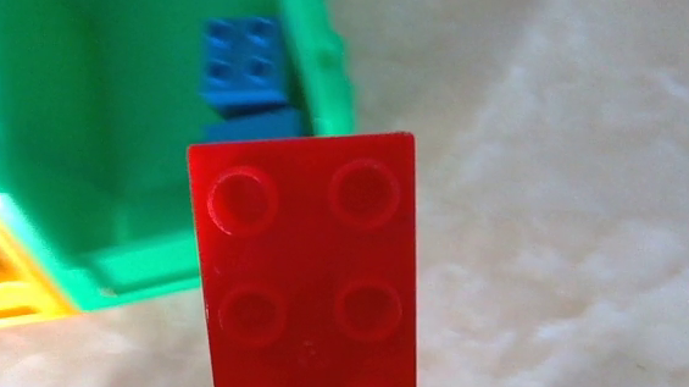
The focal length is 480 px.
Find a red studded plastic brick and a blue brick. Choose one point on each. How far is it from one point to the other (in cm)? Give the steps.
Red studded plastic brick: pixel (304, 220), depth ≈ 7.2 cm
Blue brick: pixel (245, 75), depth ≈ 18.3 cm
Offset across the image ≈ 6.8 cm
Depth offset = 18.3 - 7.2 = 11.1 cm
Total distance = √(offset across the image² + depth offset²) = √(6.8² + 11.1²) = 13.0 cm
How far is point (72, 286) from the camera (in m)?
0.182
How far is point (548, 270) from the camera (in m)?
0.207
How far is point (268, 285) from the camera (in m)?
0.074
